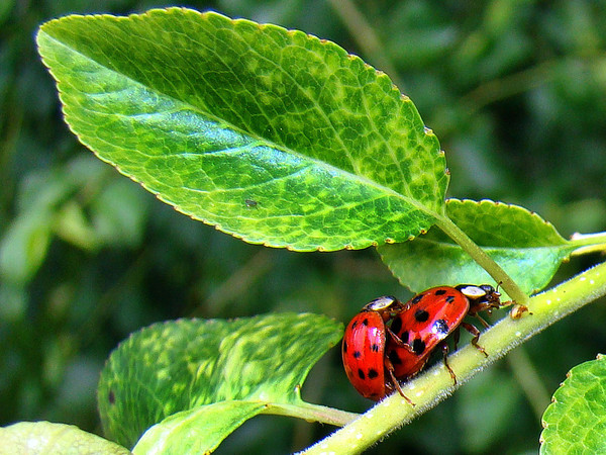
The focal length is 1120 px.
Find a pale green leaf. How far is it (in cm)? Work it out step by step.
Location: (209, 366)
Opposite edges: (98, 396), (340, 332)
Size in the image = sqrt((340 - 98)^2 + (396 - 332)^2) = 250 px
Actual size: about 1.4 cm
Distance from the camera = focal length * actual size / size in the image = 1120 * 1.4 / 250 = 6.3 cm
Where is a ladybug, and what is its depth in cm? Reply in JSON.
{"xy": [435, 325], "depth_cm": 6.3}
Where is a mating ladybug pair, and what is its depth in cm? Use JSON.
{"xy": [409, 335], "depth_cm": 6.4}
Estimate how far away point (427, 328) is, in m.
0.06
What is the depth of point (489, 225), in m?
0.06
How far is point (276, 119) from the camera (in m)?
0.06
